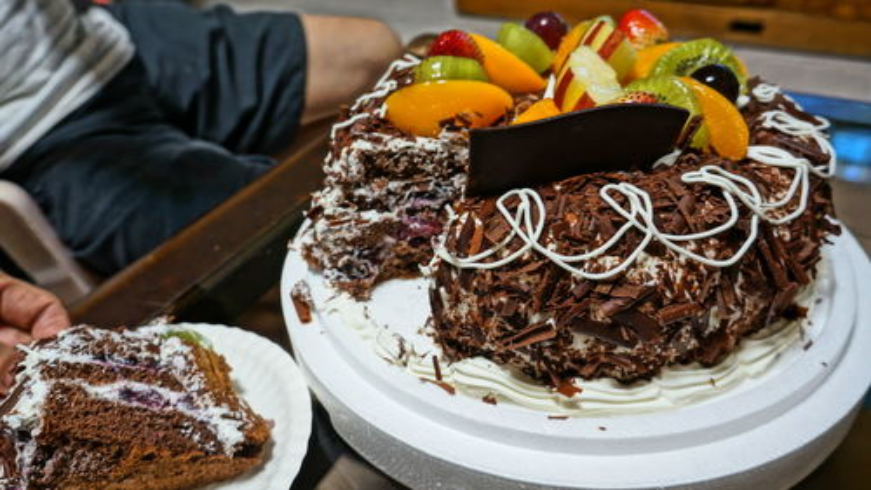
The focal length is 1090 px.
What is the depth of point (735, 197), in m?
0.42
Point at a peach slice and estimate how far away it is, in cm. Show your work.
Position in the image: (446, 105)
Edge pixels: (387, 110), (513, 98)
Apparent size = √((513 − 387)² + (110 − 98)²) = 127 px
Actual size ≈ 5.5 cm
Depth = focal length × actual size ÷ apparent size = 1090 × 5.5 ÷ 127 = 47.2 cm
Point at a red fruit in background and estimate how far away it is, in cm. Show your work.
Position in the image: (455, 46)
Edge pixels: (432, 42), (479, 49)
Apparent size = √((479 − 432)² + (49 − 42)²) = 48 px
Actual size ≈ 2.2 cm
Depth = focal length × actual size ÷ apparent size = 1090 × 2.2 ÷ 48 = 50.0 cm
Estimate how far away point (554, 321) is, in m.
0.42
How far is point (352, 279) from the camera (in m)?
0.50
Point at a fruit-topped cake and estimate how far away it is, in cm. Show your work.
Position in the image: (580, 199)
Edge pixels: (324, 189), (831, 210)
Apparent size = √((831 − 324)² + (210 − 189)²) = 507 px
Actual size ≈ 20.3 cm
Depth = focal length × actual size ÷ apparent size = 1090 × 20.3 ÷ 507 = 43.6 cm
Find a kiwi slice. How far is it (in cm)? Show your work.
Position in the image: (697, 60)
Edge pixels: (657, 60), (737, 60)
Apparent size = 737 − 657 = 80 px
Actual size ≈ 3.7 cm
Depth = focal length × actual size ÷ apparent size = 1090 × 3.7 ÷ 80 = 50.4 cm
